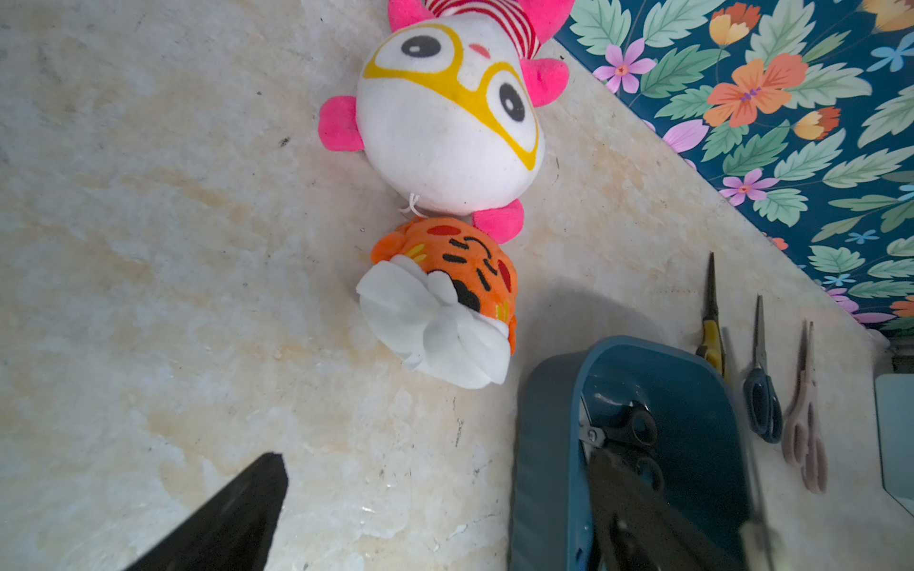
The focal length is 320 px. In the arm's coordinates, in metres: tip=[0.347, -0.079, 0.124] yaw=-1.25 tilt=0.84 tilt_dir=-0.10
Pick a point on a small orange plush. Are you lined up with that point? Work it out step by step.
Small orange plush: pixel (445, 291)
Going straight down, the gripper lands at: (364, 427)
Error right in the image ≈ 0.022 m
Error up in the image ≈ 0.064 m
Image right, in the arm's axes = (cos(yaw), sin(yaw)) = (cos(-1.25), sin(-1.25)) = (0.315, -0.949)
Image up, in the arm's axes = (-sin(yaw), cos(yaw)) = (0.949, 0.315)
Move = error right × image right + error up × image up = 0.022 × (0.315, -0.949) + 0.064 × (0.949, 0.315) = (0.068, -0.001) m
New position = tip + move = (0.347, -0.079) + (0.068, -0.001) = (0.415, -0.080) m
Length of the move = √(0.068² + (-0.001)²) = 0.068 m
Lined up (within 0.02 m)? 0.068 ≥ 0.02, so no
